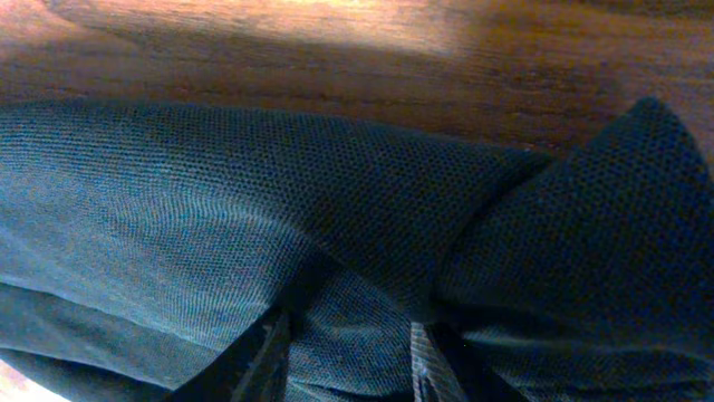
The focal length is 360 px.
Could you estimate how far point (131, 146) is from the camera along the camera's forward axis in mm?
78

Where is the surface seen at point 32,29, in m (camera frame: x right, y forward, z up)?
(-0.095, 0.106, 0.050)

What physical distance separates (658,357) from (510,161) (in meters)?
0.053

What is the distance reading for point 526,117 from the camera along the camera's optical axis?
0.231ft

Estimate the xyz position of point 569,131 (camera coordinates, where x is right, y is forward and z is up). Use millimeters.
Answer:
(41, 69, 13)

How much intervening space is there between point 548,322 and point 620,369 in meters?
0.024

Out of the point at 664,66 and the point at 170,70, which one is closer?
the point at 664,66

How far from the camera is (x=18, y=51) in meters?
0.112

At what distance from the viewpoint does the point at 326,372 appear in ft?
0.311

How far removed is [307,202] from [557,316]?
0.051 metres

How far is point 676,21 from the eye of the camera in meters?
0.057

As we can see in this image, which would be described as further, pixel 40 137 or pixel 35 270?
pixel 35 270

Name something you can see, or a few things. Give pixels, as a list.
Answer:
- black mesh fabric (279,191)

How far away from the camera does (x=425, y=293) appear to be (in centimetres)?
7.0

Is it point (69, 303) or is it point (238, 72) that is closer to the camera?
point (238, 72)

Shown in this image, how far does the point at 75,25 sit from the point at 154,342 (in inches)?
4.05

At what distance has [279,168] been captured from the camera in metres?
0.068

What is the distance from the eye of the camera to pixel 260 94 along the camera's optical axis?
3.48 inches
